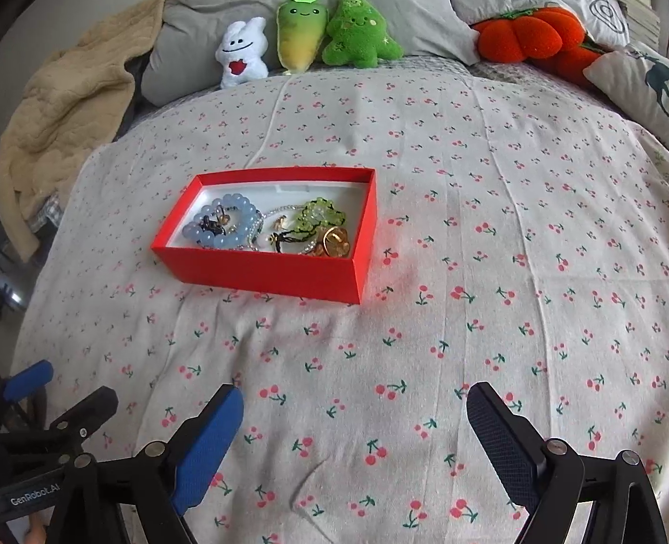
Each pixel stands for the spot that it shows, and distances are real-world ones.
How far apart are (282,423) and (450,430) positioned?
10.6 cm

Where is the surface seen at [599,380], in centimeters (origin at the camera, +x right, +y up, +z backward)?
(19.1, -7.3, -13.9)

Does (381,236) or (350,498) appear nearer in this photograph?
(350,498)

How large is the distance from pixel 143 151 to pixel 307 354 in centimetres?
51.1

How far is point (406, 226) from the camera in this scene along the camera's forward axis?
25.1 cm

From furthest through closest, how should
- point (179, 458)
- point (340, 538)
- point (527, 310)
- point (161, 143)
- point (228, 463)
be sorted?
point (161, 143) → point (527, 310) → point (228, 463) → point (340, 538) → point (179, 458)

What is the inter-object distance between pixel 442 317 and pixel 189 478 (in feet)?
0.587

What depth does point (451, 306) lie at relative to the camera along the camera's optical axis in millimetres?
198

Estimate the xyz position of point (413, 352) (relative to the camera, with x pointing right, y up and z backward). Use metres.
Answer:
(0.051, -0.052, -0.183)

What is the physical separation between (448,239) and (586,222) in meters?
0.167

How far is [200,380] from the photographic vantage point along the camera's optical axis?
0.653 ft

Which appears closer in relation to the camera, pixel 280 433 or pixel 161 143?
pixel 280 433

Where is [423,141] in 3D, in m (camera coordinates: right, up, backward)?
(0.104, 0.162, -0.325)

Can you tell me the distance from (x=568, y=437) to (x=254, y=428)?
0.212 m

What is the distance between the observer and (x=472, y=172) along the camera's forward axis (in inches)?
11.19

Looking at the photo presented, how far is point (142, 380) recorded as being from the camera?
0.664 ft

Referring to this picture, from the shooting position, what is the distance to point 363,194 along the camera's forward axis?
22.7 cm

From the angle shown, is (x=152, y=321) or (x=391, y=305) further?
(x=152, y=321)

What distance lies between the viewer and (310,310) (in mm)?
219

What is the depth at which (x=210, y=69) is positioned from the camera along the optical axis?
57.0 cm

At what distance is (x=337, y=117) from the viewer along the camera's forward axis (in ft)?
1.171

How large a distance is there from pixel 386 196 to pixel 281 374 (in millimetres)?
183

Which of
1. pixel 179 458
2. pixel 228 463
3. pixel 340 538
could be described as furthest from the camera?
pixel 228 463
